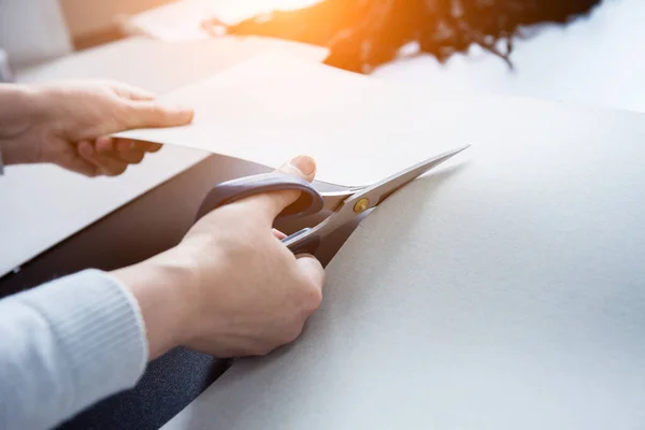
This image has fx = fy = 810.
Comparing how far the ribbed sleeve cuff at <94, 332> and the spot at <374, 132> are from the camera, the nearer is the ribbed sleeve cuff at <94, 332>.
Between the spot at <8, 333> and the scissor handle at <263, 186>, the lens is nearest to the spot at <8, 333>.
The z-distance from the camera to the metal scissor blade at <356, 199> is 600 millimetres.
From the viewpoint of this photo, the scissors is 585 millimetres away.
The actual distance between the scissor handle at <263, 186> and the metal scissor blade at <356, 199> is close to 80 millimetres.
